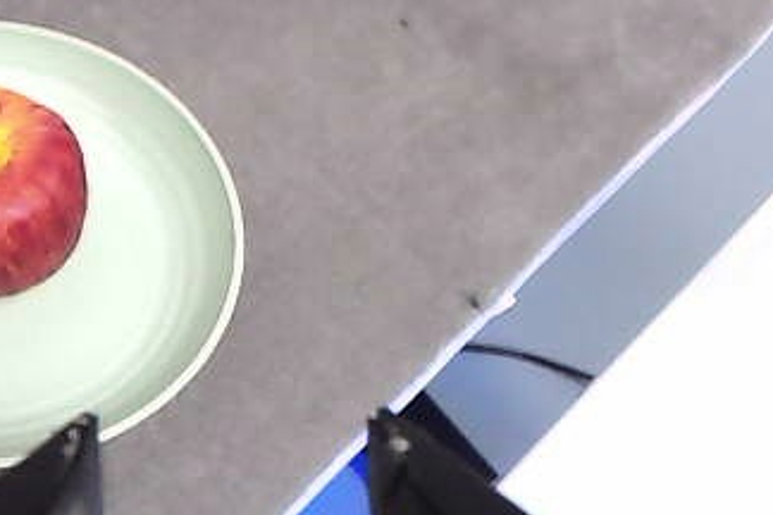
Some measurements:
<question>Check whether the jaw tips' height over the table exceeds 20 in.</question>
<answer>no</answer>
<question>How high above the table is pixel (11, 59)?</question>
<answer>0.6 in</answer>
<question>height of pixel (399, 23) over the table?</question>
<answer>0.0 in</answer>
